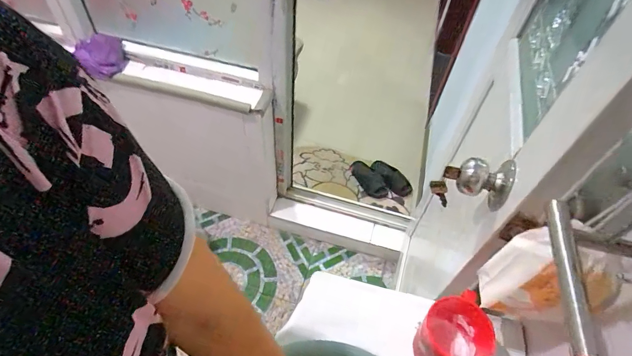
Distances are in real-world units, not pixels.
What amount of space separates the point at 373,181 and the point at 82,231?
1611 millimetres

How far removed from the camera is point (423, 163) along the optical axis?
140.2cm

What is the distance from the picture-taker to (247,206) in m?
1.441

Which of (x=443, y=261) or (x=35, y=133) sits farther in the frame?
(x=443, y=261)

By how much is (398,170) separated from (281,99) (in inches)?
32.38

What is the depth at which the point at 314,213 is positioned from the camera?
144.1 centimetres

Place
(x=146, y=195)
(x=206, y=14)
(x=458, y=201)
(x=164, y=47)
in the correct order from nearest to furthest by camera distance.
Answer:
(x=146, y=195) < (x=206, y=14) < (x=164, y=47) < (x=458, y=201)

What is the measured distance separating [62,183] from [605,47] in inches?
35.52

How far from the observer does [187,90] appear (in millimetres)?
1054

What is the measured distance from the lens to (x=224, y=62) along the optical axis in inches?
43.14

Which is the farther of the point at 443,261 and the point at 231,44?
the point at 443,261

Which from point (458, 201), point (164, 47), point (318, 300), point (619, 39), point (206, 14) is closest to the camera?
point (318, 300)

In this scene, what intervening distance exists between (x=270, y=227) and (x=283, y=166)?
28.4 cm

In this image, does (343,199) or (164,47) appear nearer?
(164,47)

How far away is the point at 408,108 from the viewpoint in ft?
4.790

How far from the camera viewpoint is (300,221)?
4.658 feet

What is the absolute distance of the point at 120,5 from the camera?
1.094 m

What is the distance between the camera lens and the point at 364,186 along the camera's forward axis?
1.758 meters

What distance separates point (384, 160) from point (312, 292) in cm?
127.1

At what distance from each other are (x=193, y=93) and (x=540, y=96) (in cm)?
96.4

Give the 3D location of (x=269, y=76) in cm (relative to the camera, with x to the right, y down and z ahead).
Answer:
(-14.7, -32.0, 109.1)

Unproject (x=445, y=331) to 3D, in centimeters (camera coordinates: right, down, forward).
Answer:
(17.0, 20.0, 45.1)

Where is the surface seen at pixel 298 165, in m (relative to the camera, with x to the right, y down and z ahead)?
(-0.091, -0.067, 1.791)
